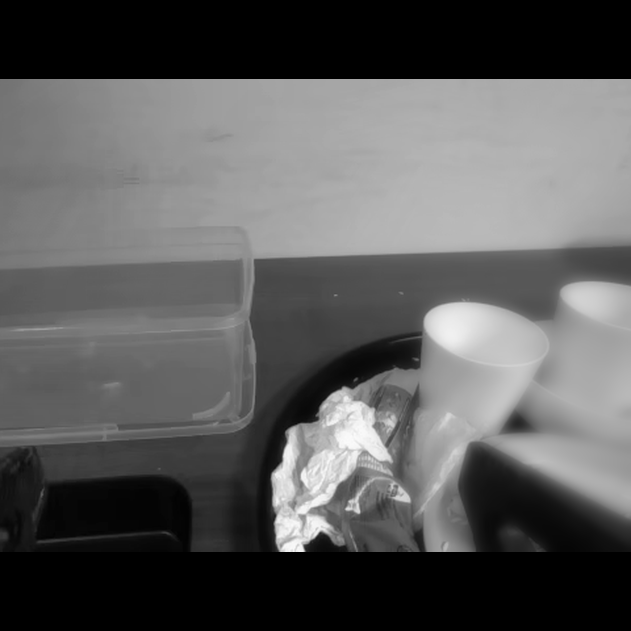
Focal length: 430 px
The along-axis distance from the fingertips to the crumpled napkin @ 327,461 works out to thirteen centimetres.
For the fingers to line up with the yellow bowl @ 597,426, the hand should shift twenty-three centimetres to the right.
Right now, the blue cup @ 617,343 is thirty-one centimetres from the gripper tips.
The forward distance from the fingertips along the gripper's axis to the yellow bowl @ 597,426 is fifteen centimetres.
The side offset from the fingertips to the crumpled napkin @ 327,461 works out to five centimetres to the right.
